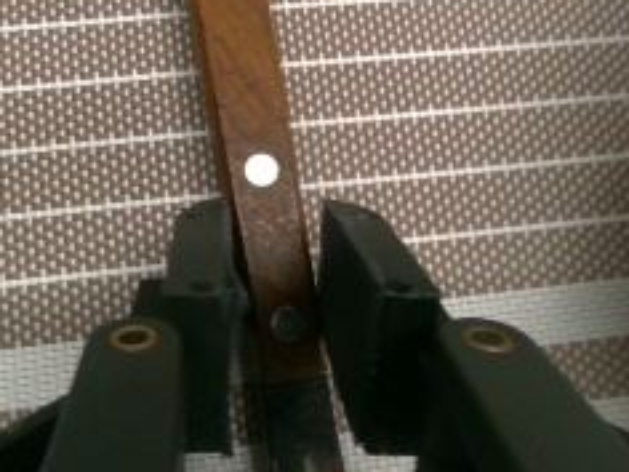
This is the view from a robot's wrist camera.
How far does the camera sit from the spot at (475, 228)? 123 mm
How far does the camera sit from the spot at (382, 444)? 83 mm
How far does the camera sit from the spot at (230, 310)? 81 mm
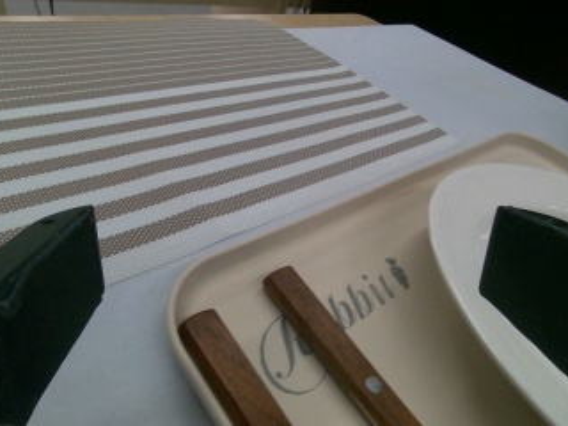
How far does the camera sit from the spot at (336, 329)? 161 mm
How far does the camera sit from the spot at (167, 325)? 155 mm
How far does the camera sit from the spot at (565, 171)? 357 mm
